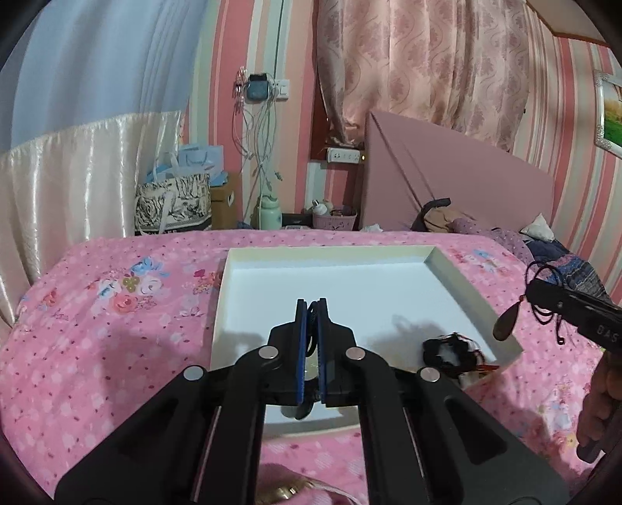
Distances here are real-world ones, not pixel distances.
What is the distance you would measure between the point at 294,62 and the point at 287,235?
31.95 inches

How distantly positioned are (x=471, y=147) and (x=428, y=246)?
1.075 metres

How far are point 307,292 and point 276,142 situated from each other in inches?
32.28

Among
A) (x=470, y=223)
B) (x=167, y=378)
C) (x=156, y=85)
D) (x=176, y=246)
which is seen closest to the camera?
(x=167, y=378)

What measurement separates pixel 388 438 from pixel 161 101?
0.992 metres

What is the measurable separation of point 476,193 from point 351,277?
3.937 feet

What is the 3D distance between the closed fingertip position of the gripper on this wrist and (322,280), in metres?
0.191

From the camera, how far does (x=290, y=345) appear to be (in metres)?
0.080

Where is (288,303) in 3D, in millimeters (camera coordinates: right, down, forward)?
(-26, 66, 281)

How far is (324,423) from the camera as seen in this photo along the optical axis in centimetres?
15.8

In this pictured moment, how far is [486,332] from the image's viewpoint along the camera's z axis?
0.783 feet

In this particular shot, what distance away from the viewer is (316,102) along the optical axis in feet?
2.858

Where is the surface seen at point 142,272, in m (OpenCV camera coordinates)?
(-0.233, 0.034, 0.274)

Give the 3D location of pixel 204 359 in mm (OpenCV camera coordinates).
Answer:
(-102, 108, 199)

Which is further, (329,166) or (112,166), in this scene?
(329,166)

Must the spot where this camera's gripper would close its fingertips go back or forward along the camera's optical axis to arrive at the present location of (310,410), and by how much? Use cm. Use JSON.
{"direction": "forward", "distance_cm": 3.0}

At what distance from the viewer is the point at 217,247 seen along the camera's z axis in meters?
0.364

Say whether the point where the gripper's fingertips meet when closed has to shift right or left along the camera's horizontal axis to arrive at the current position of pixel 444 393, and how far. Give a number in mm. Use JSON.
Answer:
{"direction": "right", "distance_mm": 38}

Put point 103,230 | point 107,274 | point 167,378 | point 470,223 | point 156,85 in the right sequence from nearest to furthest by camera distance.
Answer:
point 167,378, point 107,274, point 103,230, point 156,85, point 470,223

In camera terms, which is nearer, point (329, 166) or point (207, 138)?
point (207, 138)

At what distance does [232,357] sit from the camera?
205mm

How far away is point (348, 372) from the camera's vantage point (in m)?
0.068

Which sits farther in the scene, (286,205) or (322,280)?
(286,205)

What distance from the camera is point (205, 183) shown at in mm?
644

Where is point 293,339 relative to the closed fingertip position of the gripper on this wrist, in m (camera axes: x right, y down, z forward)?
(-0.006, -0.002, -0.047)

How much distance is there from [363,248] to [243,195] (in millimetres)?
813

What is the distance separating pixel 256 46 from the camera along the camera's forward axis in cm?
70.1
